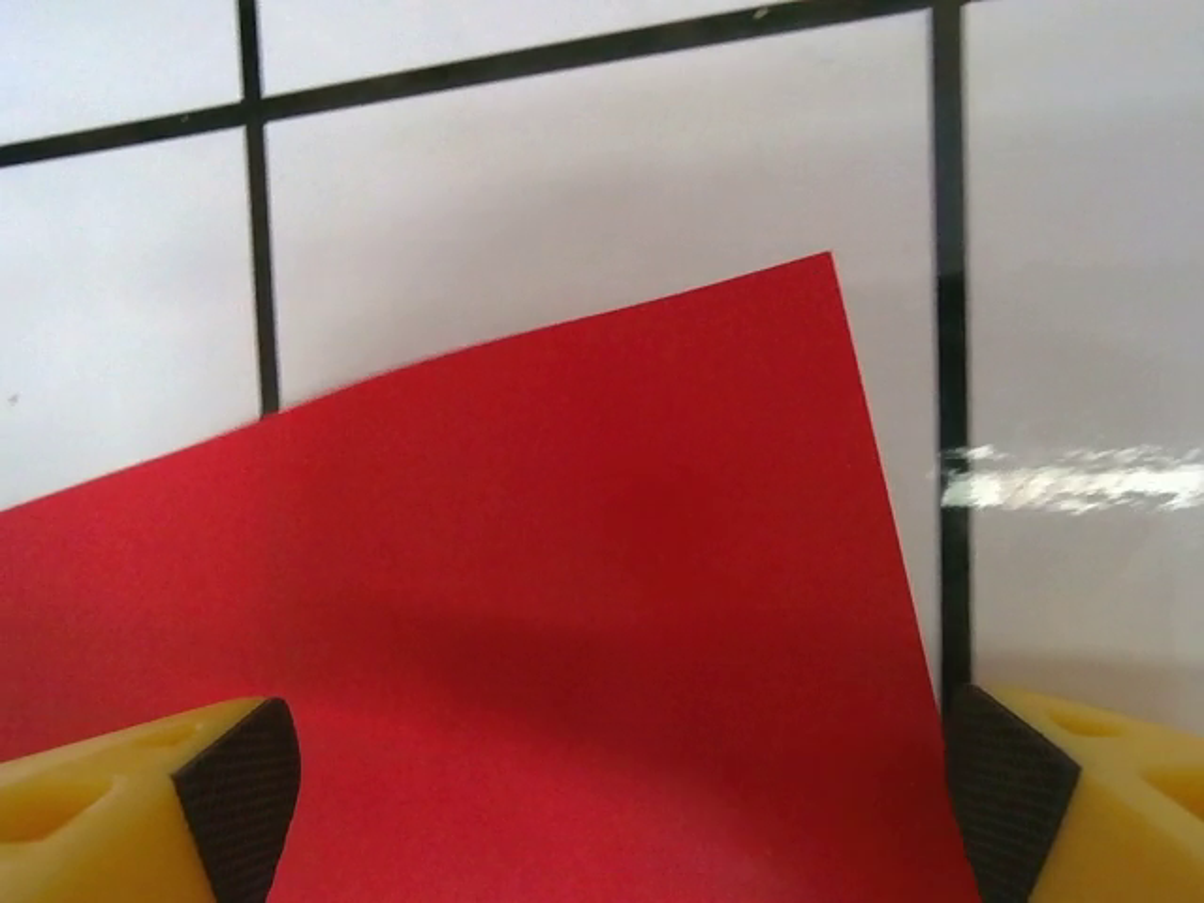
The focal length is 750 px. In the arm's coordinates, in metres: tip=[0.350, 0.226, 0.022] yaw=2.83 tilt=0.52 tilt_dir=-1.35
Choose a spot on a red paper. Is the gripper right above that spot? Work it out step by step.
Red paper: at (567, 584)
Going straight down, the gripper lands at: (639, 703)
Gap right in the image ~ -0.010 m
Gap up in the image ~ 0.017 m
Image right, in the arm's axes = (cos(yaw), sin(yaw)) = (cos(2.83), sin(2.83)) = (-0.952, 0.307)
Image up, in the arm's axes = (-sin(yaw), cos(yaw)) = (-0.307, -0.952)
Move = gap right * image right + gap up * image up = -0.010 * (-0.952, 0.307) + 0.017 * (-0.307, -0.952) = (0.004, -0.019) m
Target = tip + move = (0.350, 0.226) + (0.004, -0.019) = (0.354, 0.207) m
Length of the move = sqrt(0.004**2 + (-0.019)**2) = 0.019 m
Lined up (within 0.02 m)? 0.019 < 0.02, so yes
